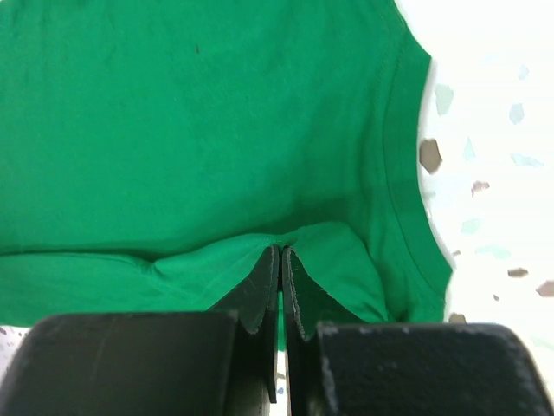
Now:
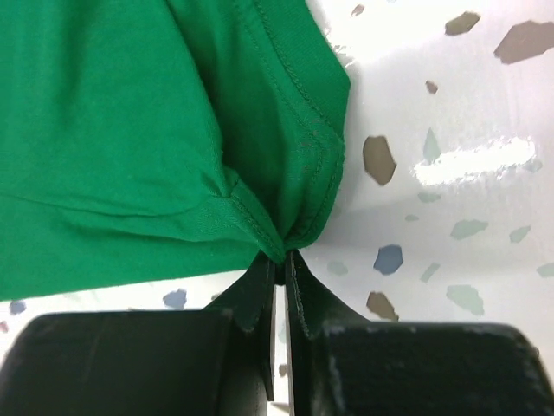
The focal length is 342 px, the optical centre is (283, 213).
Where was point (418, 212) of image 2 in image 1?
hidden
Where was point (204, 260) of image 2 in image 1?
hidden
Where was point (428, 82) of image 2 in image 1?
[494, 295]
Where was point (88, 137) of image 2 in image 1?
hidden
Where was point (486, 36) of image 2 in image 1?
[531, 281]
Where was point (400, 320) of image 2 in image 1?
on the gripper
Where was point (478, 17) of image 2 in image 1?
[527, 272]
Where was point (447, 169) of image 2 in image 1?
hidden
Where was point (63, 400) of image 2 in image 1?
on the gripper
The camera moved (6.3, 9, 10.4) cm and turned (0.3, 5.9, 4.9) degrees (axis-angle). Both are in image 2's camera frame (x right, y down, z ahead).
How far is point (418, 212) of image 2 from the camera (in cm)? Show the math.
In image 1: hidden, so can't triangulate
Depth ≈ 14.2 cm
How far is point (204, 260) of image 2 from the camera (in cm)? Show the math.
In image 1: hidden, so can't triangulate
Depth ≈ 17.2 cm
